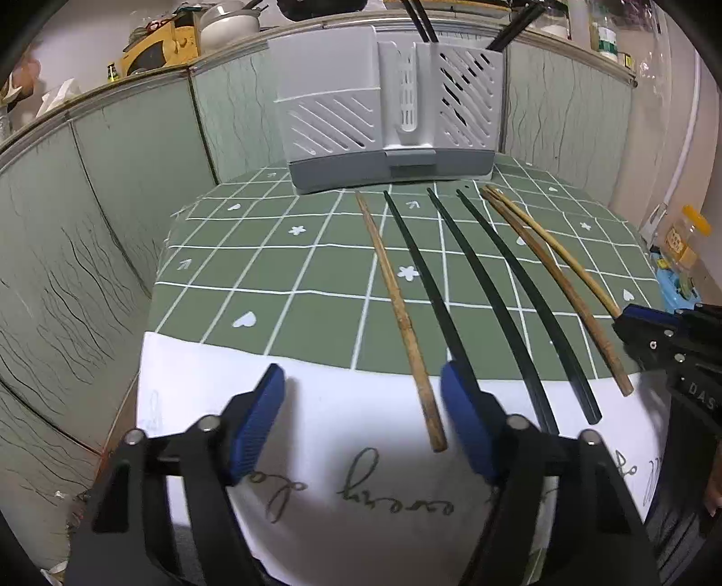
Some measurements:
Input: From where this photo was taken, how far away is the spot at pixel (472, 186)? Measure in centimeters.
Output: It's 27.7 cm away.
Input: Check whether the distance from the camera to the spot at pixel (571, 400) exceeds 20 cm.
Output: No
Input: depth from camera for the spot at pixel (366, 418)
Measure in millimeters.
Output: I'd say 118 mm.
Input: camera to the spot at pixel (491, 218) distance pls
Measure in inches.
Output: Its depth is about 8.9 in.
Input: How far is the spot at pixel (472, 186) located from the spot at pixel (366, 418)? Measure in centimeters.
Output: Roughly 27.0 cm.
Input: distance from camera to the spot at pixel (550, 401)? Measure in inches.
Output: I'd say 4.4 in.
